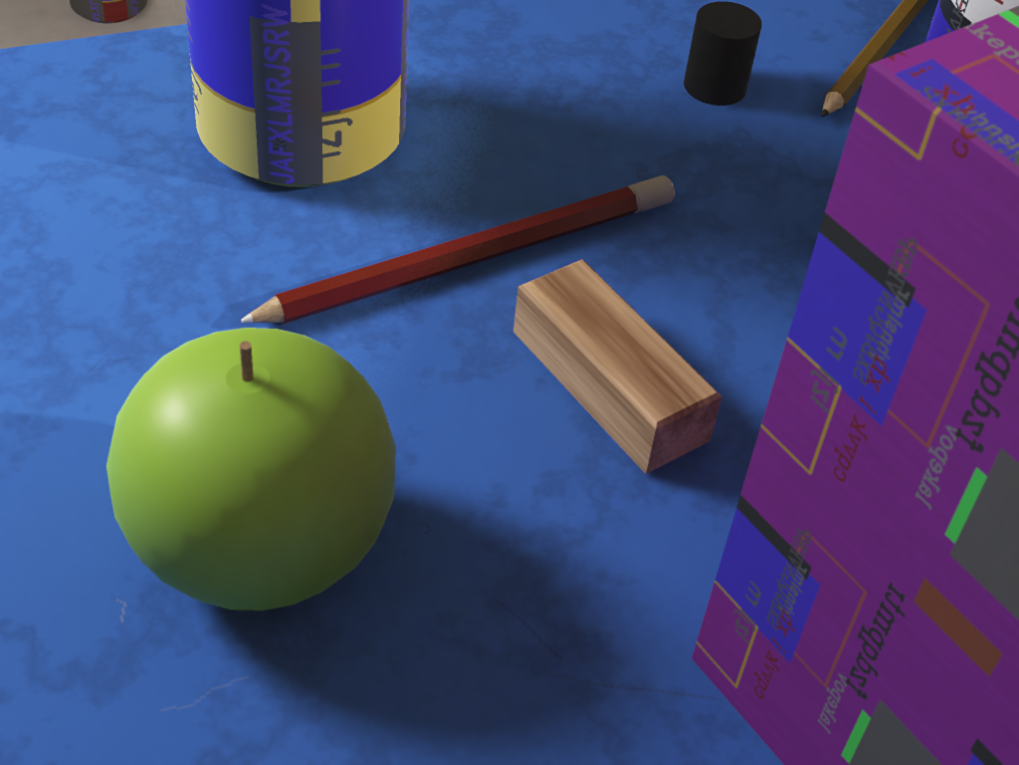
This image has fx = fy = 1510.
Is it the pencil located at (462, 252) or the surface at (777, 752) that's farther from the camera? -> The pencil located at (462, 252).
please estimate depth for the cap located at (721, 53)
(in inches) No need to be exact. -> 20 inches.
What's the camera's distance to the block located at (616, 366), in inches? No need to be exact. -> 16 inches.
I want to know how far the surface at (393, 513) is from the camera. (in inches) No need to be exact. -> 15 inches.
depth from camera for the surface at (356, 410)
(in inches) No need to be exact. -> 13 inches.
Depth of the surface at (654, 248) from the viewer, in inches? No need to be exact. -> 18 inches.
What distance is the surface at (773, 513) from the camera at, in inches? No need to be exact. -> 12 inches.
Which of the surface at (307, 62) and the surface at (349, 520) is at the front, depth-wise? -> The surface at (349, 520).
